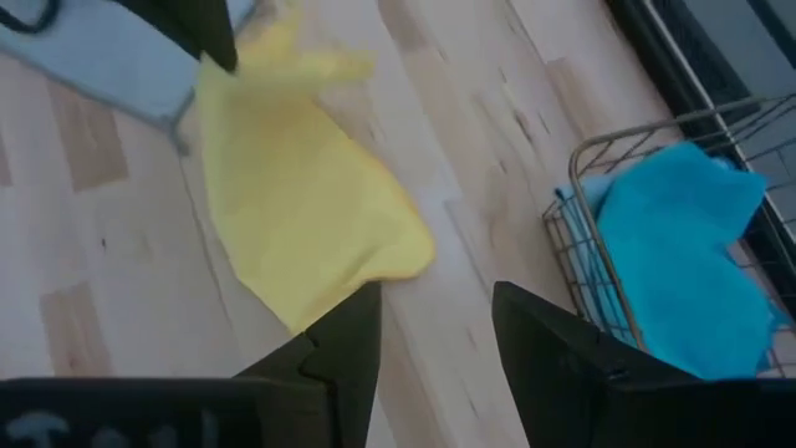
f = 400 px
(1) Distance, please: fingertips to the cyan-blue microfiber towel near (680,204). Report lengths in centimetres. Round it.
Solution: 27 cm in a straight line.
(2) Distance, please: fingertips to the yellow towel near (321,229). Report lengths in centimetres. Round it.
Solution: 24 cm in a straight line.
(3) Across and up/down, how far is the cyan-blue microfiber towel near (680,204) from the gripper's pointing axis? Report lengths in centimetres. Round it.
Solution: Go 19 cm right and 3 cm down.
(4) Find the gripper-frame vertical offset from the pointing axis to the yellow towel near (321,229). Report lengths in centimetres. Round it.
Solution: You'd move 6 cm down.
